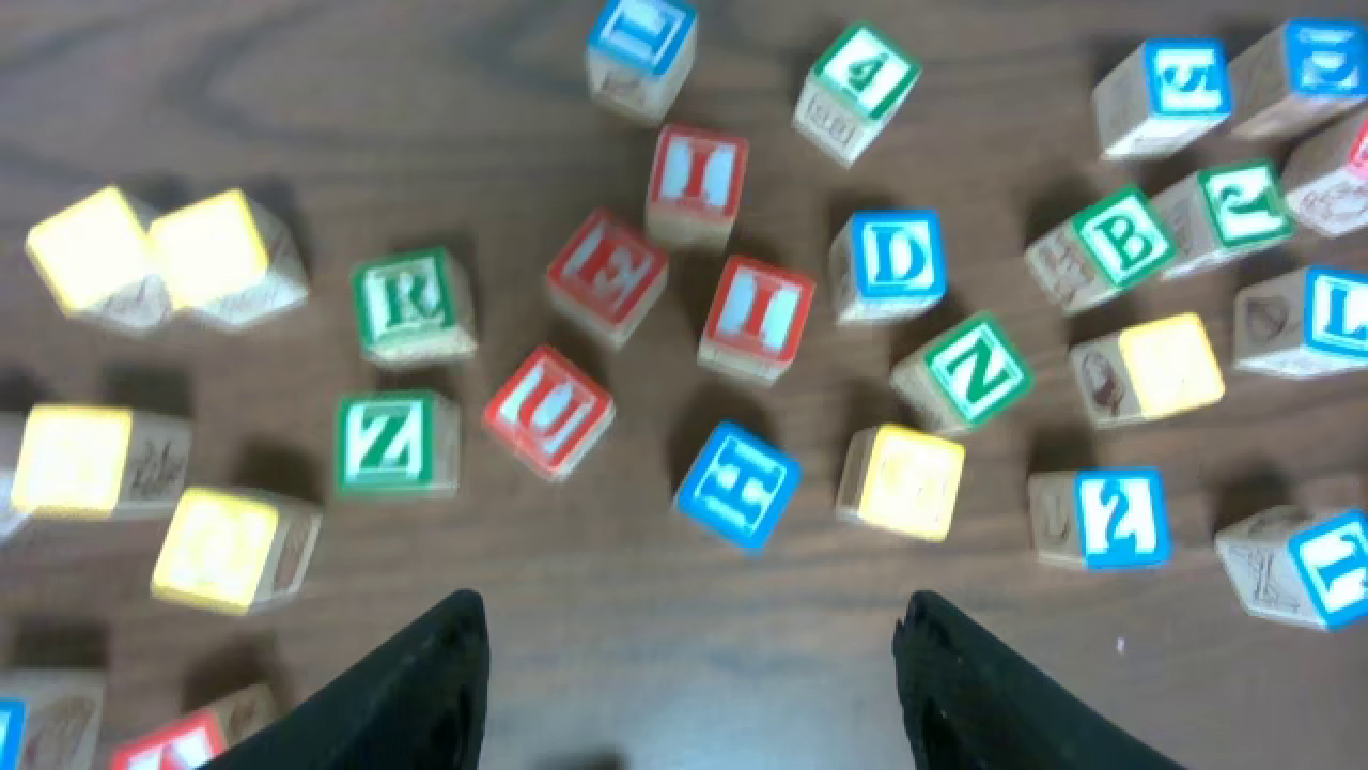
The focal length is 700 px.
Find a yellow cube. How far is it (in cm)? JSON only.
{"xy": [905, 467], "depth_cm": 22.0}
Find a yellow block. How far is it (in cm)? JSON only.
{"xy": [1166, 349], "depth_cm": 23.2}
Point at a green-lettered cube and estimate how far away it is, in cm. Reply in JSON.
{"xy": [396, 426], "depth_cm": 21.2}
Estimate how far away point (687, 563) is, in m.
0.241
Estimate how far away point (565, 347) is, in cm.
25.0
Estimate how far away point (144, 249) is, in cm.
21.6
